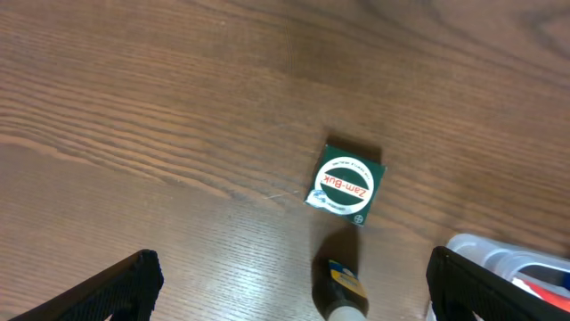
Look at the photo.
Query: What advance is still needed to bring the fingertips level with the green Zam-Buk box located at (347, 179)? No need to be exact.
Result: approximately 17 cm
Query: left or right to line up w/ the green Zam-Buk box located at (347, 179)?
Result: right
